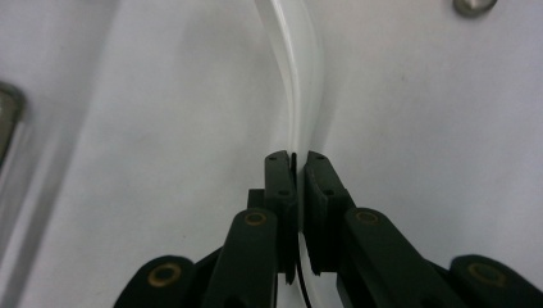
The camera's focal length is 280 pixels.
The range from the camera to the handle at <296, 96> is 10 cm.
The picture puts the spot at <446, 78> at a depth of 12 cm.
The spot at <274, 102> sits 12 cm from the camera.
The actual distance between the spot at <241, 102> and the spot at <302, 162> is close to 4 cm.
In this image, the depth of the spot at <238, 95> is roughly 12 cm.
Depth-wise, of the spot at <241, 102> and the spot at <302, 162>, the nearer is the spot at <302, 162>.
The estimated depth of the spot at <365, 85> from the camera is 12 cm.
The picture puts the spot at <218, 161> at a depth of 12 cm.
